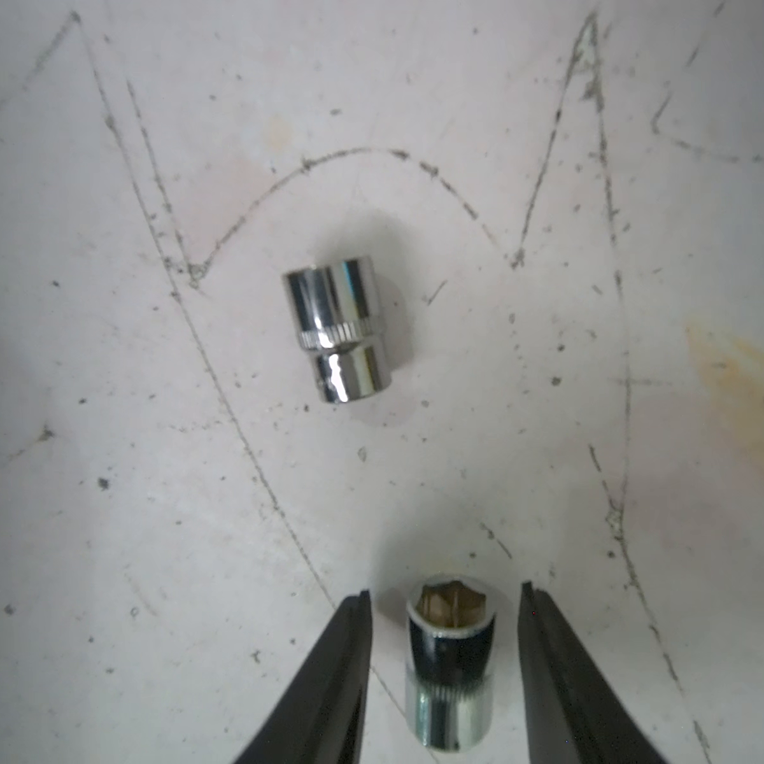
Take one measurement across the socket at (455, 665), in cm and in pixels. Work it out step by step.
Actual span ≈ 1.7 cm
Endpoints: (408, 664), (487, 666)
Span in the image = √((487 − 408)² + (666 − 664)²) = 79 px
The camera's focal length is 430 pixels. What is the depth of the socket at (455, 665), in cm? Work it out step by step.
Depth = focal length × actual span / span in the image = 430 × 1.7 / 79 = 9.3 cm
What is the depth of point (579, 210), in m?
0.093
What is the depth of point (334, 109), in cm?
9.1
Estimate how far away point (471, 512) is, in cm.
10.2
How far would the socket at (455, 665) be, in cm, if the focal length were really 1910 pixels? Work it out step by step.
Depth = focal length × actual span / span in the image = 1910 × 1.7 / 79 = 41.1 cm
